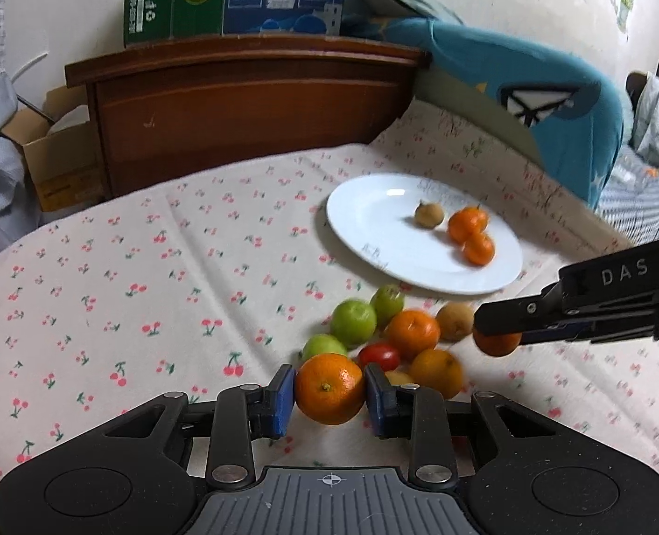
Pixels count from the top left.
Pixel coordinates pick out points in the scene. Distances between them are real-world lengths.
distance point (540, 227) to point (64, 259):
51 centimetres.
depth of point (64, 259):
25 centimetres.
farther from camera (point (459, 298) vs point (540, 227)):
Point (540, 227).
